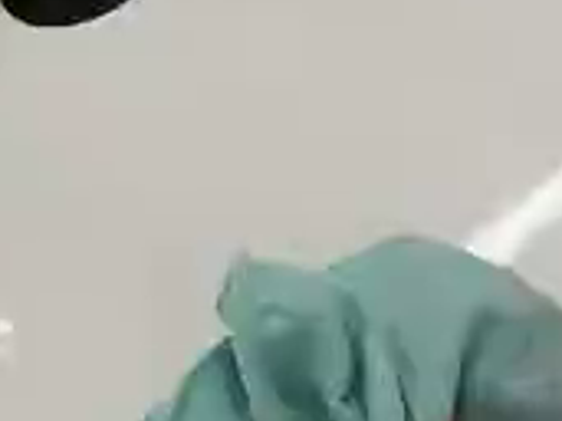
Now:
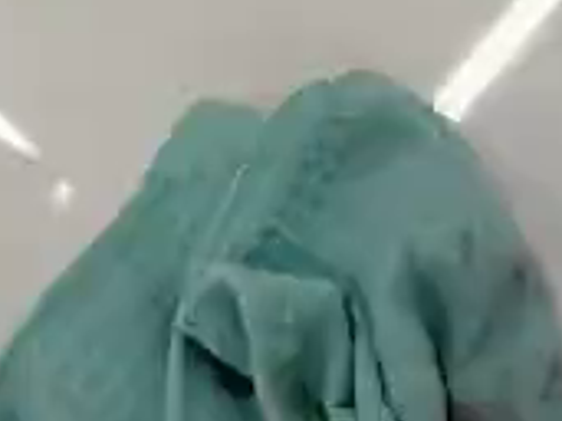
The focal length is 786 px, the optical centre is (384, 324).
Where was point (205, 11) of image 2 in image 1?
[241, 98]
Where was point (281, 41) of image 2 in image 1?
[288, 122]
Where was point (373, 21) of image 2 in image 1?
[351, 120]
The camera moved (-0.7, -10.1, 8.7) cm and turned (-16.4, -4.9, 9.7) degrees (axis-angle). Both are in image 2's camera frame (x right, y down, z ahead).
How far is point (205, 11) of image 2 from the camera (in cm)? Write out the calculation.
Match in image 1: (241, 98)
Lens distortion: small
Corrected for the turn = (241, 98) rotated by (16.4, 4.9, -9.7) degrees = (235, -142)
Disparity in y = -142 - 11 = -153 px
Pixels from centre = -142 - 324 = -466 px
Depth = (focal length * move down - pixels from centre * move ahead) / disparity = (786 * (-10.1) - (-466) * 8.7) / (-153) = (-7938.6 - (-4054.2)) / (-153) = -3884.4 / (-153) = 25.4 cm
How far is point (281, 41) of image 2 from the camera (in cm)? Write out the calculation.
Match in image 1: (288, 122)
Lens distortion: small
Corrected for the turn = (288, 122) rotated by (16.4, 4.9, -9.7) degrees = (291, -124)
Disparity in y = -124 - 41 = -165 px
Pixels from centre = -124 - 324 = -448 px
Depth = (focal length * move down - pixels from centre * move ahead) / disparity = (786 * (-10.1) - (-448) * 8.7) / (-165) = (-7938.6 - (-3897.6)) / (-165) = -4041 / (-165) = 24.5 cm
